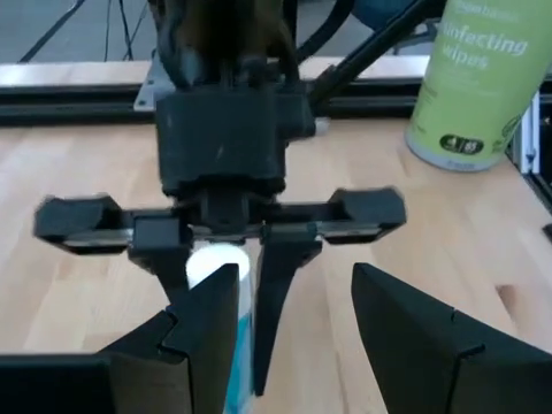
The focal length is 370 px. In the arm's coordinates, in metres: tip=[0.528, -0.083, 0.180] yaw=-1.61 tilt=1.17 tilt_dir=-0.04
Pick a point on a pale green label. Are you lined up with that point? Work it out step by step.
Pale green label: pixel (501, 36)
Going straight down, the gripper lands: below the picture
Offset right in the picture ≈ 0.193 m
Offset up in the picture ≈ 0.262 m
Picture right, in the arm's axes = (cos(yaw), sin(yaw)) = (cos(-1.61), sin(-1.61)) = (-0.039, -0.999)
Picture up, in the arm's axes = (-sin(yaw), cos(yaw)) = (0.999, -0.039)
Move = offset right × picture right + offset up × picture up = 0.193 × (-0.039, -0.999) + 0.262 × (0.999, -0.039) = (0.254, -0.203) m
New position = tip + move = (0.528, -0.083) + (0.254, -0.203) = (0.782, -0.286) m
Length of the move = √(0.254² + (-0.203)²) = 0.325 m
Lined up (within 0.02 m)? 0.325 ≥ 0.02, so no
